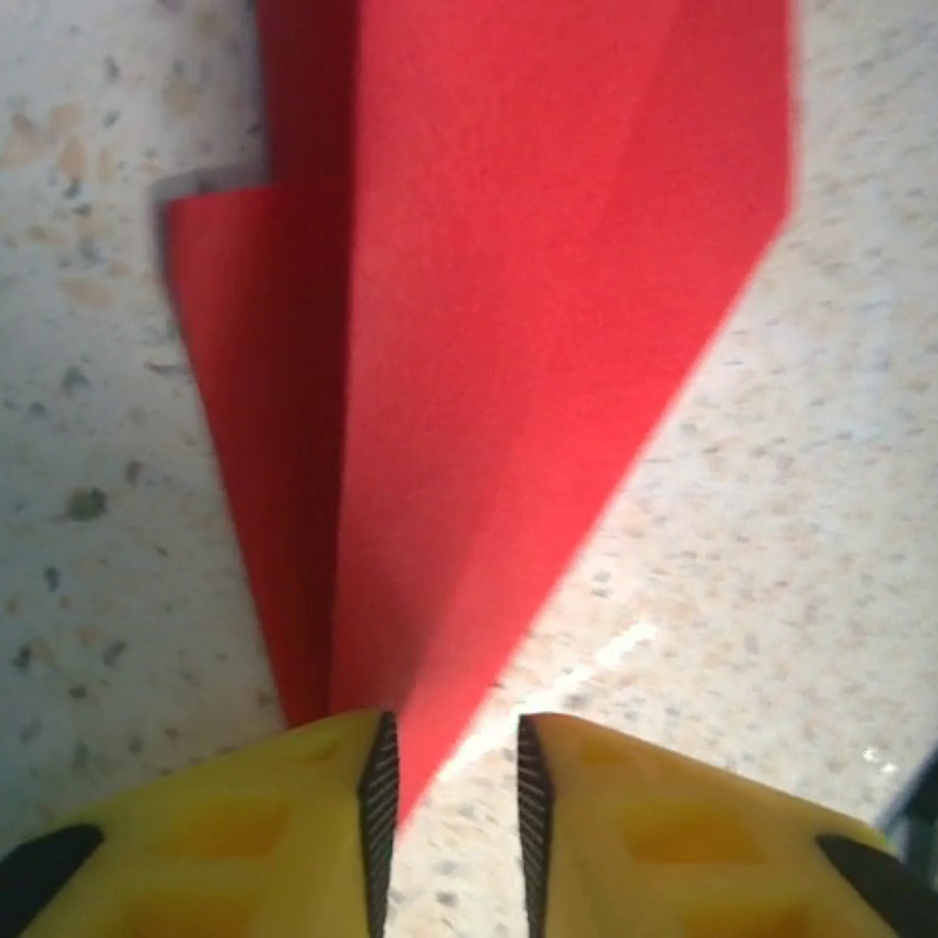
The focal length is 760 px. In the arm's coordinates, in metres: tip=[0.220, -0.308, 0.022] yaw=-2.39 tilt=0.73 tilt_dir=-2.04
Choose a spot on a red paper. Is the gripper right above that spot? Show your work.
Red paper: pixel (483, 272)
Spot straight below the gripper: (399, 705)
Error right in the picture ≈ 0.014 m
Error up in the picture ≈ 0.056 m
Picture right, in the arm's axes = (cos(yaw), sin(yaw)) = (cos(-2.39), sin(-2.39)) = (-0.731, -0.683)
Picture up, in the arm's axes = (-sin(yaw), cos(yaw)) = (0.683, -0.731)
Move = error right × picture right + error up × picture up = 0.014 × (-0.731, -0.683) + 0.056 × (0.683, -0.731) = (0.028, -0.050) m
New position = tip + move = (0.220, -0.308) + (0.028, -0.050) = (0.248, -0.358) m
Length of the move = √(0.028² + (-0.050)²) = 0.057 m
Lined up (within 0.02 m)? 0.057 ≥ 0.02, so no
